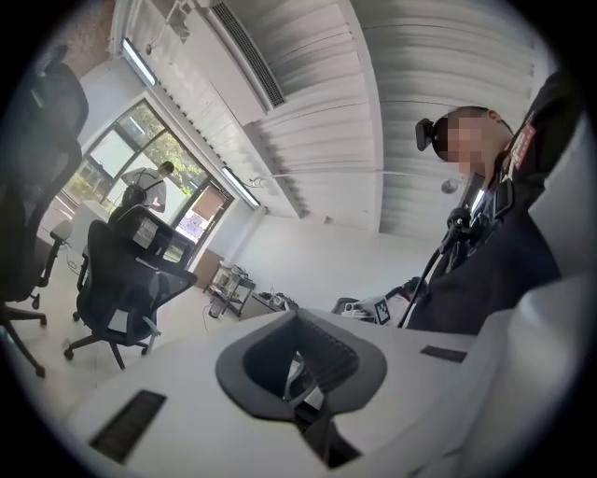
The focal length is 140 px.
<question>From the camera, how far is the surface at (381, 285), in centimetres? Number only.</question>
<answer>355</answer>
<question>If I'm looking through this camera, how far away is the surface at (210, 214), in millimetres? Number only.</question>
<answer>5378</answer>
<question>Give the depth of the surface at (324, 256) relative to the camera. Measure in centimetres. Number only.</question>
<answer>457</answer>
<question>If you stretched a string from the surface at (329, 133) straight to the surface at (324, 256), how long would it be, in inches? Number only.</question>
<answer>137</answer>
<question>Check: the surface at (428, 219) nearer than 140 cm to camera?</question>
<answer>nope</answer>
